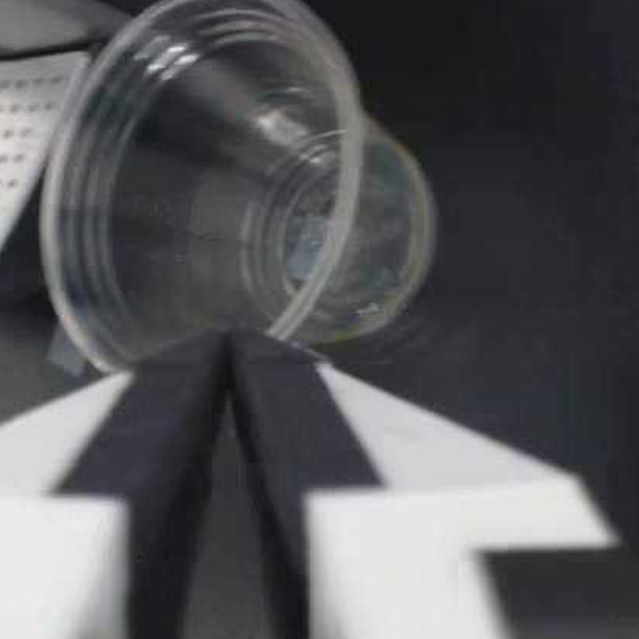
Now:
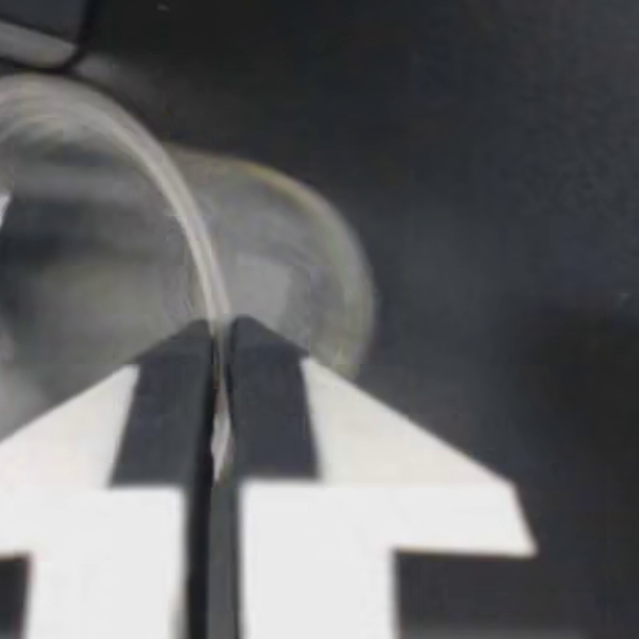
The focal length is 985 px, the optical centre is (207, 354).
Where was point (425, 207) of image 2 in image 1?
[484, 176]
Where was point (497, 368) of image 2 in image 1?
[539, 314]
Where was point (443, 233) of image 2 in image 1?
[499, 198]
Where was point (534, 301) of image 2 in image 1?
[575, 256]
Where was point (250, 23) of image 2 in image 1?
[344, 25]
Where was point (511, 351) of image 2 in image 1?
[552, 299]
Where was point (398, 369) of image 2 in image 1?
[452, 318]
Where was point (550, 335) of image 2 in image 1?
[587, 285]
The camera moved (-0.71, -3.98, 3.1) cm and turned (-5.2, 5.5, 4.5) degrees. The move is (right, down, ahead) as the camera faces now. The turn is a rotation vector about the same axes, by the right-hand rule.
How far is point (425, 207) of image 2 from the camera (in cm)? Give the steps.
In image 1: (484, 176)
Lens distortion: small
Corrected for the turn = (484, 176) rotated by (5.2, -5.5, -4.5) degrees = (371, 69)
Parallax in y = 69 − 207 = -138 px
Pixels from centre = 69 − 354 = -285 px
Depth = (focal length × move down − pixels from centre × move ahead) / parallax = (985 × (-3.98) − (-285) × 3.1) / (-138) = (-3920.3 − (-883.5)) / (-138) = -3036.8 / (-138) = 22.0 cm
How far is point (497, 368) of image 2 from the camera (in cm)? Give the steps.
In image 1: (539, 314)
Lens distortion: small
Corrected for the turn = (539, 314) rotated by (5.2, -5.5, -4.5) degrees = (432, 204)
Parallax in y = 204 − 368 = -164 px
Pixels from centre = 204 − 354 = -150 px
Depth = (focal length × move down − pixels from centre × move ahead) / parallax = (985 × (-3.98) − (-150) × 3.1) / (-164) = (-3920.3 − (-465)) / (-164) = -3455.3 / (-164) = 21.1 cm
